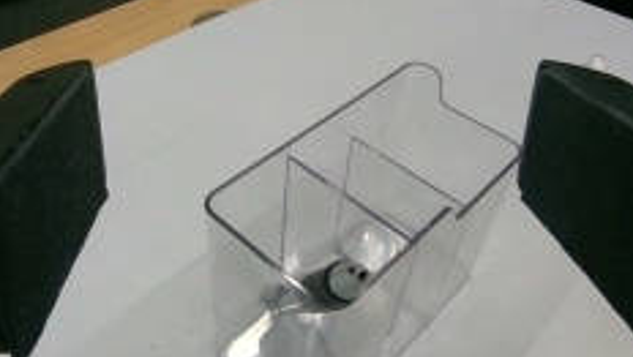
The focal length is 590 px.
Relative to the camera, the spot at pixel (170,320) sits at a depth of 11.2 in.
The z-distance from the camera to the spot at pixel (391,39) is 18.7 in.
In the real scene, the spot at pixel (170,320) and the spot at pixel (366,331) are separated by 4.6 in, point to point.
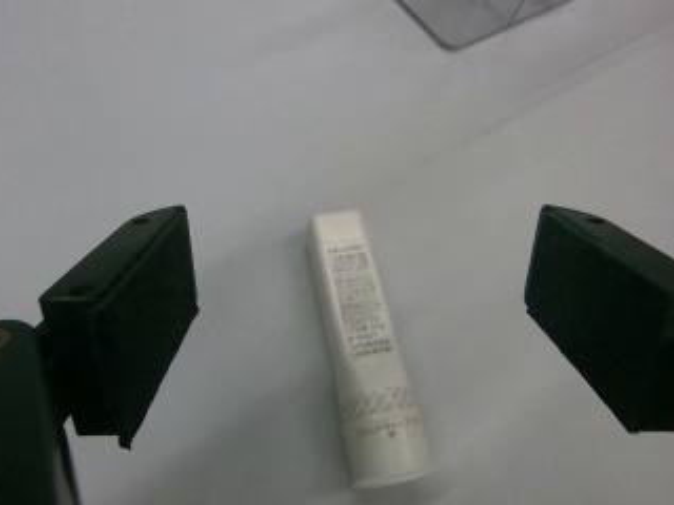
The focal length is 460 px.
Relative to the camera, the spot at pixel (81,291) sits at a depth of 2.7 in.
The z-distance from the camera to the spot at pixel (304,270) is 6.9 in.
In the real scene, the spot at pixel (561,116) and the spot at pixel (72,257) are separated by 8.9 in, point to point.
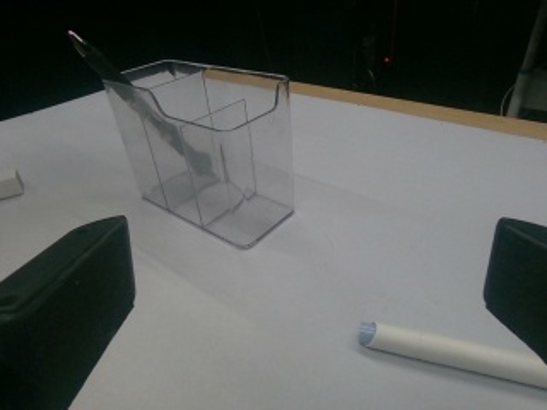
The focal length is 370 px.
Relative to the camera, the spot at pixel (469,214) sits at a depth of 10.6 in.
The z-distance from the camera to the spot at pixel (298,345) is 7.4 in.
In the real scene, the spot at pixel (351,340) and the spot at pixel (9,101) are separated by 25.6 in, point to point.
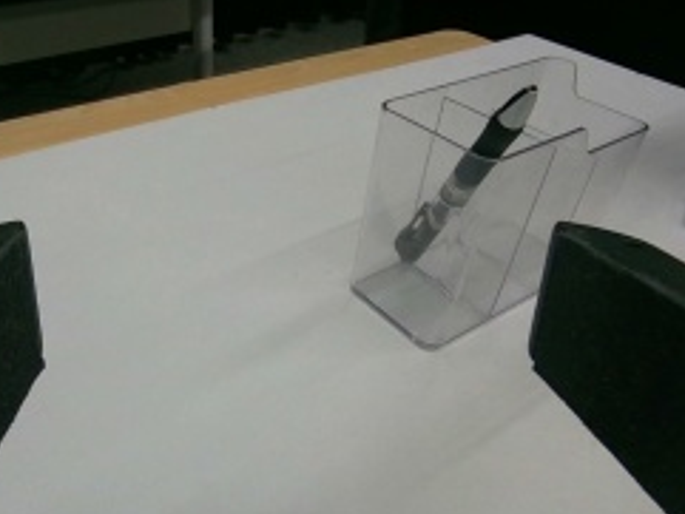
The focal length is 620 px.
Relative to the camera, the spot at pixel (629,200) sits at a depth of 17.6 in.
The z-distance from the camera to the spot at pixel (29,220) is 13.7 in.
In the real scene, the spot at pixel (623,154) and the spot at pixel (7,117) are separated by 81.4 in, point to point.
